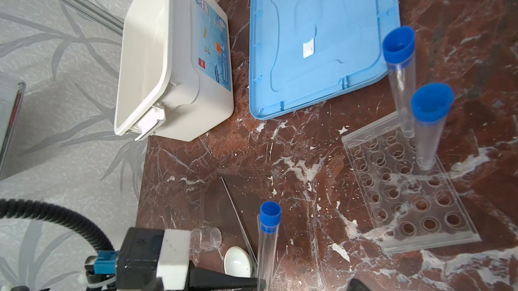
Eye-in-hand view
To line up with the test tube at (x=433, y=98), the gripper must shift right.
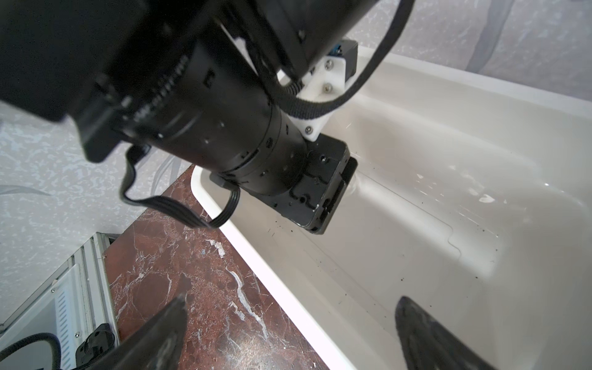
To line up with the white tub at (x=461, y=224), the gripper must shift right.
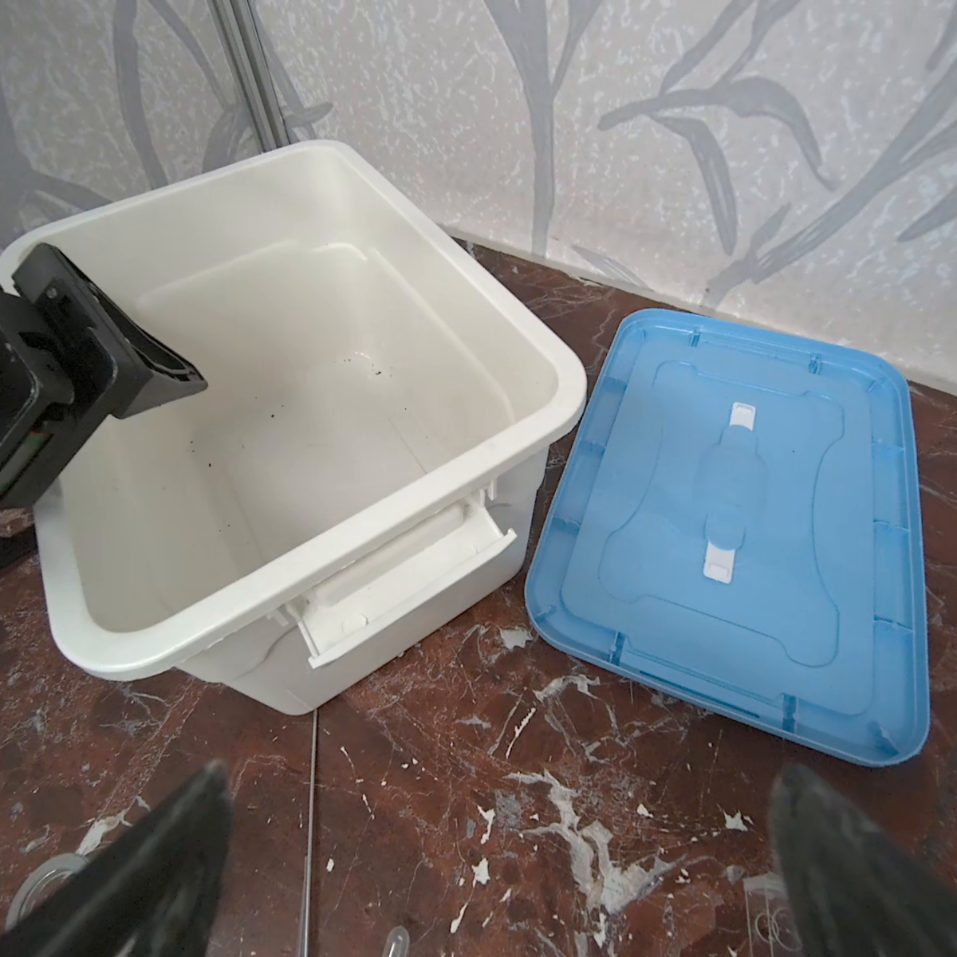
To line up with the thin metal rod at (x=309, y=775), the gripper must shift left.
